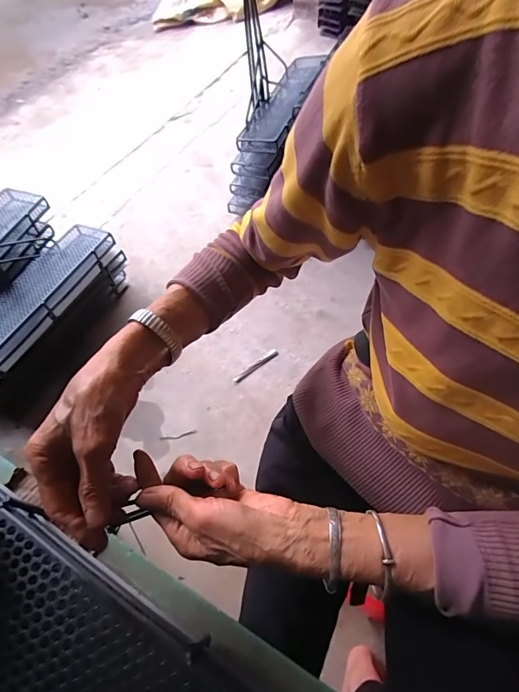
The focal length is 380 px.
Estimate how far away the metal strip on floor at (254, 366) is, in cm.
119.9
